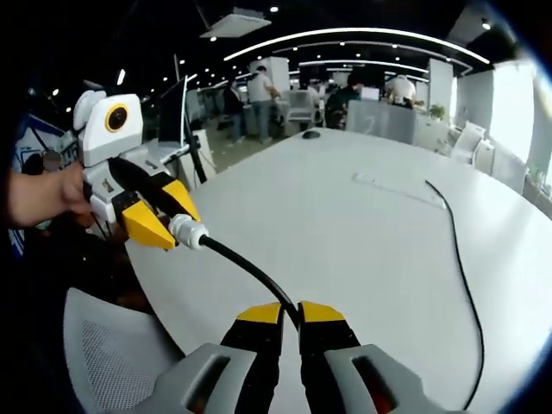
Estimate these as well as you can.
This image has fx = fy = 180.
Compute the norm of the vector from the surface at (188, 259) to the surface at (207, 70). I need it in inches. around 242.0 inches
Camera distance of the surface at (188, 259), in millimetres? around 332 millimetres
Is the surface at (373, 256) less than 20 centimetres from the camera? no
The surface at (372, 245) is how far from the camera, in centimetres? around 31.6 centimetres
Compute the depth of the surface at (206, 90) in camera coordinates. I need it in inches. around 165.6 inches
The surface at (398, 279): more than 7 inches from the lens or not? yes
